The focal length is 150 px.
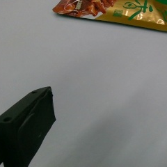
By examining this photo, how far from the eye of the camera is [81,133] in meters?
0.144

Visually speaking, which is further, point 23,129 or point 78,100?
point 78,100

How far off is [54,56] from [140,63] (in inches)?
4.26

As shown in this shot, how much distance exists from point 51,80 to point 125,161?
0.381ft

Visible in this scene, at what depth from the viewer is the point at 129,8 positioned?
21.6 centimetres

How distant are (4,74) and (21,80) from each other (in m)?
0.025

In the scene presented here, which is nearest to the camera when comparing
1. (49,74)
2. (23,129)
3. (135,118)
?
(23,129)

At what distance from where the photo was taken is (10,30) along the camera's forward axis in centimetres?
24.1

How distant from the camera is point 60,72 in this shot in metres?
0.186

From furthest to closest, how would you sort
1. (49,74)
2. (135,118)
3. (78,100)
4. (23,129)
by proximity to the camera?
(49,74) > (78,100) > (135,118) > (23,129)

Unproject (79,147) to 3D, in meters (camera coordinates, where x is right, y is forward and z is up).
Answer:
(-0.003, 0.138, -0.058)

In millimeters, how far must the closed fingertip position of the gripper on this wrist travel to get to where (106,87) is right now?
55

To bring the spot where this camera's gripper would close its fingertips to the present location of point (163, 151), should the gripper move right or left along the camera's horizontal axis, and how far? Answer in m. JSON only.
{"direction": "right", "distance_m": 0.043}

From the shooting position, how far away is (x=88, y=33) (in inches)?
8.49

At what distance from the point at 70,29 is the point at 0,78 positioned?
4.40 inches

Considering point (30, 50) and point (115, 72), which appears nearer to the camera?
point (115, 72)

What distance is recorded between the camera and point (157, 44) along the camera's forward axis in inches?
7.31

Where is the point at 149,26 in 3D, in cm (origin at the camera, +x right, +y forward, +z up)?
(9.3, 20.0, 8.0)

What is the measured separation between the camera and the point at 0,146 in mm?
66

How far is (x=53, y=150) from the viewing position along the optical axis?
140mm

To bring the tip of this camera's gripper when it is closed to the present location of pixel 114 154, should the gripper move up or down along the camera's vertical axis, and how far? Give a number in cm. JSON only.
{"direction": "down", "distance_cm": 5.4}

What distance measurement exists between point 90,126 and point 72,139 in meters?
0.020

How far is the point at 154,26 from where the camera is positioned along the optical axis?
0.650ft

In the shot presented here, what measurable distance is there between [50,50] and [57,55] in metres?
0.014

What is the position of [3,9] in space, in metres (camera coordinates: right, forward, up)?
(-0.132, 0.272, 0.122)

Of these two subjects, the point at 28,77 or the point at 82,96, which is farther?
the point at 28,77

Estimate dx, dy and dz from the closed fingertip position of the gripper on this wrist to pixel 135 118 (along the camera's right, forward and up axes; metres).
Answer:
(0.025, 0.031, -0.027)
